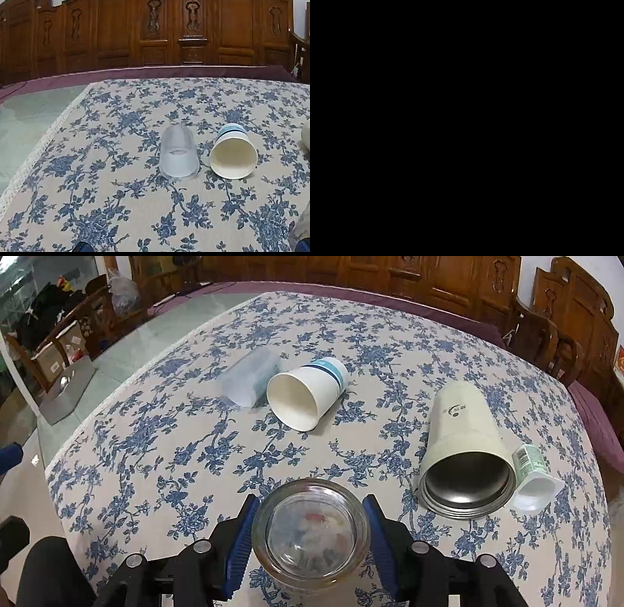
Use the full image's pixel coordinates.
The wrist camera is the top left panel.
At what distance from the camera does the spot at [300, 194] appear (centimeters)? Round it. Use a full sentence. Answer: In this image, the depth of the spot at [300, 194] is roughly 32cm.
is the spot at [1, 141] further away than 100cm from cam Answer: No.
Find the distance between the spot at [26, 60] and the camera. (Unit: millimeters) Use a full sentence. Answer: The spot at [26, 60] sits 1553mm from the camera.
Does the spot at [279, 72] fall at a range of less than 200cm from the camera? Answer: Yes.
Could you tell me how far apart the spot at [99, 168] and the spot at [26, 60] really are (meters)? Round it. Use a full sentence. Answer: Going straight from the spot at [99, 168] to the spot at [26, 60] covers 1.51m.
